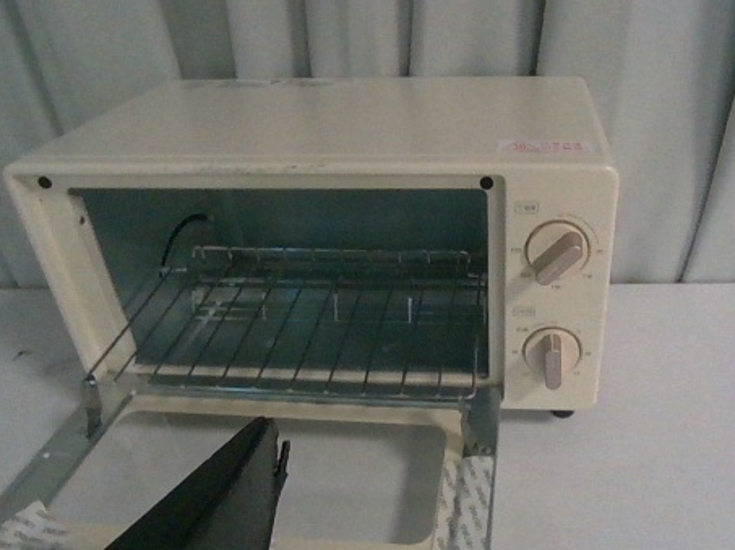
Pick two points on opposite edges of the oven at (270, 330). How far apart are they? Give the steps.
True size ~ 35.1 cm
Edge pixels: (60, 310), (599, 363)
Size in pixels = sqrt((599 - 60)**2 + (363 - 310)**2) = 542 px
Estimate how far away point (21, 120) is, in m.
0.552
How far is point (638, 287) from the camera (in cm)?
62.3
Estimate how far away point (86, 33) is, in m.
0.506
